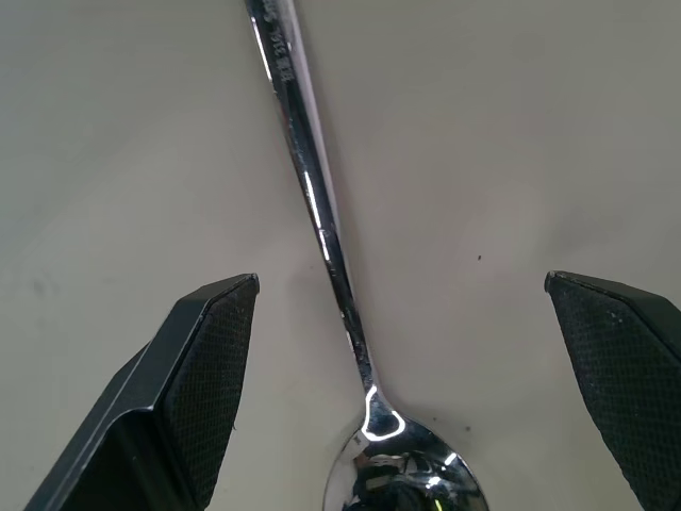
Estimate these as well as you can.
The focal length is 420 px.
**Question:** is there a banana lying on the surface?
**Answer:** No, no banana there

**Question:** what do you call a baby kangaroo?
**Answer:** A joey

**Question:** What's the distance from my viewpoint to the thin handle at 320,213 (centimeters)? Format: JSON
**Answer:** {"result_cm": 11.0}

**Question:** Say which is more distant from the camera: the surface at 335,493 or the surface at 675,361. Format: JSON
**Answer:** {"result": "surface at 335,493"}

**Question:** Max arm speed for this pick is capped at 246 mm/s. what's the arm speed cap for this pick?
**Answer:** The arm speed is capped at 246 mm/s.

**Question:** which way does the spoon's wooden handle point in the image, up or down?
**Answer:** It points up, but the handle is shiny metal, not wood.

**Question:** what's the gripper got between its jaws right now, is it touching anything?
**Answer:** Nothing, jaws are open

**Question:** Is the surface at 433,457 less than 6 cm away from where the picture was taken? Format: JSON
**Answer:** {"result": false}

